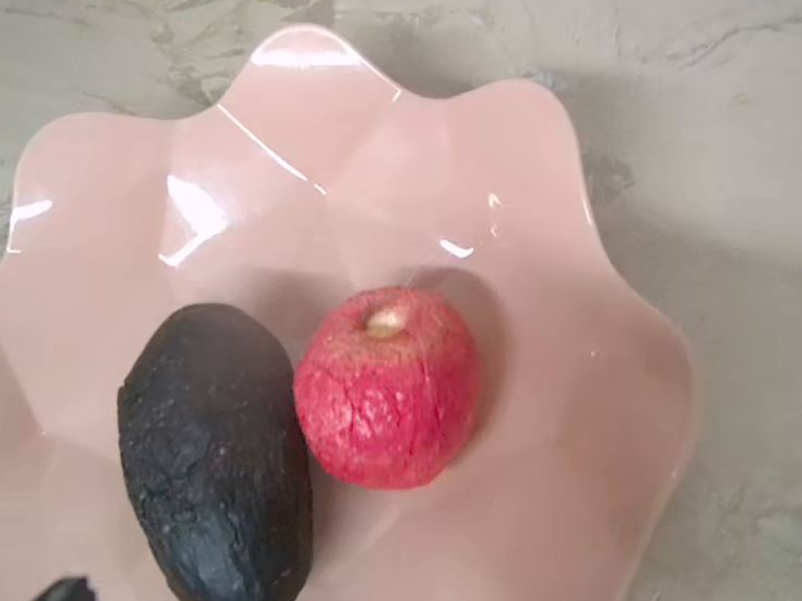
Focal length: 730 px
Question: Width of the red apple please. In millimeters, please. Return JSON.
Answer: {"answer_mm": 56}

Question: Does this frame include the pale pink fruit bowl? Return JSON.
Answer: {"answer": true}

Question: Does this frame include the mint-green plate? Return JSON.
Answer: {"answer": false}

